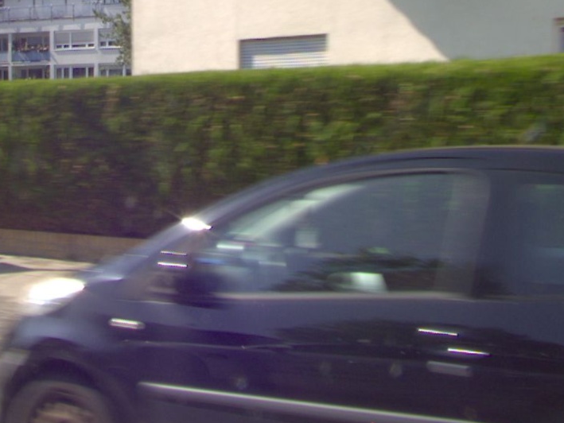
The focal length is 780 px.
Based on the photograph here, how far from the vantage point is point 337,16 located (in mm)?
14671

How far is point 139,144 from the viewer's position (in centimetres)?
767

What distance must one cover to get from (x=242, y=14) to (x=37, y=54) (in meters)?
52.8

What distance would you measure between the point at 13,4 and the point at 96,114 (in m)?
63.0

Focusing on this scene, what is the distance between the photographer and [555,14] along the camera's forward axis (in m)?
13.6

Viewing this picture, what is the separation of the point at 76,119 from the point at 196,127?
4.52 ft

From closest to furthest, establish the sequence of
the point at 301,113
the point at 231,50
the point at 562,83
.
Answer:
the point at 562,83 → the point at 301,113 → the point at 231,50

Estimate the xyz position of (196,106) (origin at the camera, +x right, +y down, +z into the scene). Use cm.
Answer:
(-80, -95, 741)

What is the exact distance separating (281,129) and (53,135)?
2491 millimetres

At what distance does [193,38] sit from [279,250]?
12.1 m

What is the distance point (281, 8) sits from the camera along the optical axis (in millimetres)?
15025

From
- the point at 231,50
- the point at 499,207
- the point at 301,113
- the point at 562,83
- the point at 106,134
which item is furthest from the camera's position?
the point at 231,50

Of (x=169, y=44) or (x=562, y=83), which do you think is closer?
(x=562, y=83)

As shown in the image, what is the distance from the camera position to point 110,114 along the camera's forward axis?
304 inches

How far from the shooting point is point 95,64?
62689 mm

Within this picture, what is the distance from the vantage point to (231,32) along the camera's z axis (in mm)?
15374

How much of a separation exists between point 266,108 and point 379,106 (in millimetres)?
992

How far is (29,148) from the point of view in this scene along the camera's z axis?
806cm

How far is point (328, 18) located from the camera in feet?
48.3

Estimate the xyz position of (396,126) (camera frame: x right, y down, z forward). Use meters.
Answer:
(0.93, -0.71, 6.97)

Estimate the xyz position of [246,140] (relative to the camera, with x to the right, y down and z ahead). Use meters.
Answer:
(-0.34, -0.63, 7.33)

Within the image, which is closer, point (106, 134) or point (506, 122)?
point (506, 122)

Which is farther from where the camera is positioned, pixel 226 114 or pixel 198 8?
pixel 198 8
